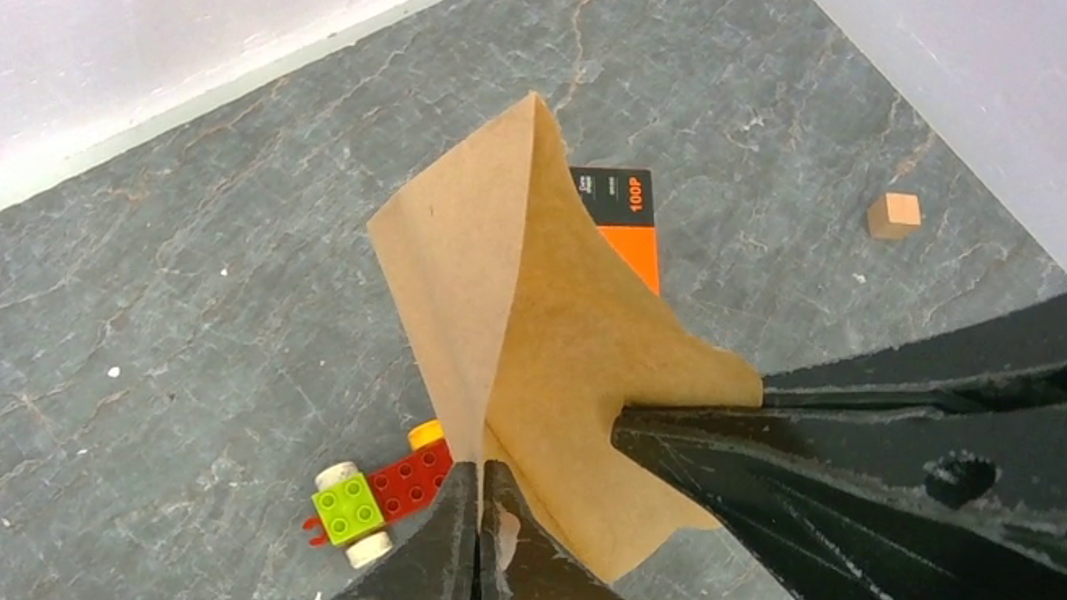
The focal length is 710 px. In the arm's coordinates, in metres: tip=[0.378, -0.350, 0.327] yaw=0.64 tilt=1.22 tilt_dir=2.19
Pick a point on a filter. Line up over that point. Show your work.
Filter: pixel (522, 309)
Going straight down, the gripper lands at: (450, 581)
Gap right in the picture ≈ 0.007 m
Gap up in the picture ≈ 0.030 m
Picture right, in the arm's axes = (cos(yaw), sin(yaw)) = (cos(0.64), sin(0.64)) = (0.802, 0.597)
Picture up, in the arm's axes = (-sin(yaw), cos(yaw)) = (-0.597, 0.802)
Move = gap right × picture right + gap up × picture up = 0.007 × (0.802, 0.597) + 0.030 × (-0.597, 0.802) = (-0.012, 0.028) m
Target = tip + move = (0.378, -0.350) + (-0.012, 0.028) = (0.366, -0.322) m
Distance to move = √((-0.012)² + 0.028²) = 0.030 m
Lined up to begin with (within 0.02 m)? 0.030 ≥ 0.02, so no
